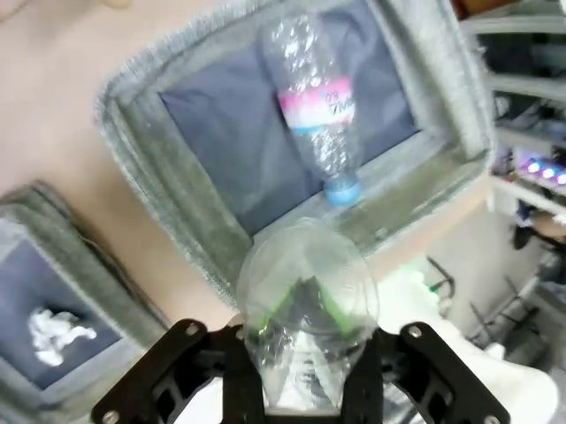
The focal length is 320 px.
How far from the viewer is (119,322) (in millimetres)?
229

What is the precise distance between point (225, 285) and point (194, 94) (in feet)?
0.521

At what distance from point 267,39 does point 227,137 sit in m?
0.093

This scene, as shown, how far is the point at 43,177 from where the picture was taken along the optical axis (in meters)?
0.229

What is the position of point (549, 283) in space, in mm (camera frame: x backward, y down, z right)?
(-2112, 594, 2320)

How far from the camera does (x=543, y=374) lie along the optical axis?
0.977 feet

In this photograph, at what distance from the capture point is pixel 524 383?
0.294m

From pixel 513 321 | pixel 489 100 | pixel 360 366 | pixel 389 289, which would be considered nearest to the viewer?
pixel 360 366

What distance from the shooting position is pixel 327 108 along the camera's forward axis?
0.768ft

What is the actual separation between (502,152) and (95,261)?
2.121 meters

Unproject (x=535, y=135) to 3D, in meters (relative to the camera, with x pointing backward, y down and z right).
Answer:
(-1.113, -0.370, 1.127)

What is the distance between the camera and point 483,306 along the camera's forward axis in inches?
85.72

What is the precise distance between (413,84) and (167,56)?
0.237m

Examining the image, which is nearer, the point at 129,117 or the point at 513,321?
the point at 129,117

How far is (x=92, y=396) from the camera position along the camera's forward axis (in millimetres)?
300

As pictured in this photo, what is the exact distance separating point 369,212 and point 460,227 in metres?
1.739

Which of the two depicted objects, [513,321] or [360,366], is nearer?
[360,366]

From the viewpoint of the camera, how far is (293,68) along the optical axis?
0.830 ft

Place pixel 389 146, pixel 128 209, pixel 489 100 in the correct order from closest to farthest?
pixel 128 209 < pixel 389 146 < pixel 489 100

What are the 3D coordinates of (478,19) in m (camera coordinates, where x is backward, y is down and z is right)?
(-1.004, -0.840, 0.816)

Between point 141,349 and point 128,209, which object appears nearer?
point 141,349

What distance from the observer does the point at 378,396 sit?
7.9 cm

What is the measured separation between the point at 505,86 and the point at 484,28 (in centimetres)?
26.9
